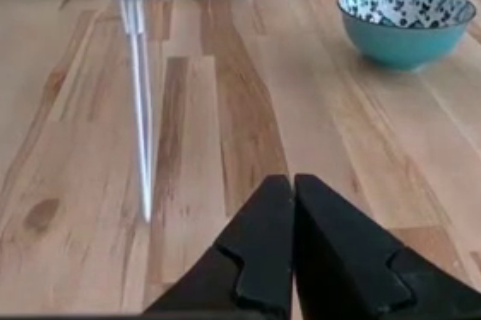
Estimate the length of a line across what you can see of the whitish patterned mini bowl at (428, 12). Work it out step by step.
Actual size ≈ 9.9 cm
Edges: (344, 27), (466, 27)
Size in pixels = 466 − 344 = 122 px
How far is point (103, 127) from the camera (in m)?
0.422
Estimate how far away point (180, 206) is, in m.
0.341
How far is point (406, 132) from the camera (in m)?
0.413
